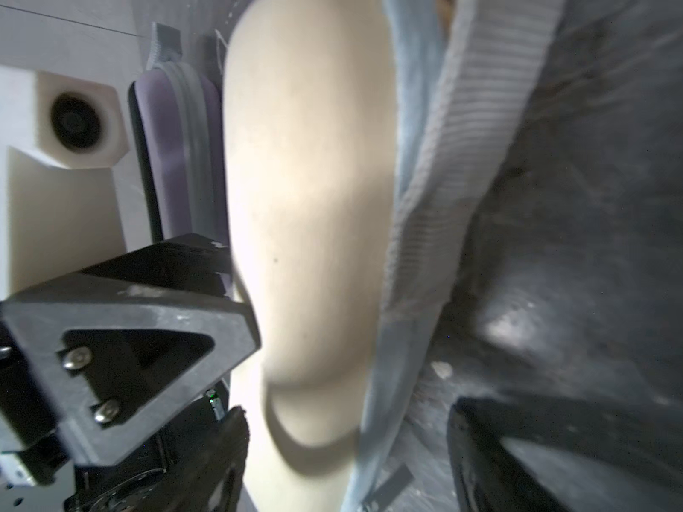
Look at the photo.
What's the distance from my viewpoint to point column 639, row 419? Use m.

0.058m.

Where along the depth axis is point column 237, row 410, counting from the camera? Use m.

0.091m.

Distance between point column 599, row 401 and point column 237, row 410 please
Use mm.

96mm.

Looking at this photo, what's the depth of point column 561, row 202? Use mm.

62mm.

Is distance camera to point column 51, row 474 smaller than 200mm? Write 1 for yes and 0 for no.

1

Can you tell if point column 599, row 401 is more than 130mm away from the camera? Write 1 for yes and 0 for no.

0

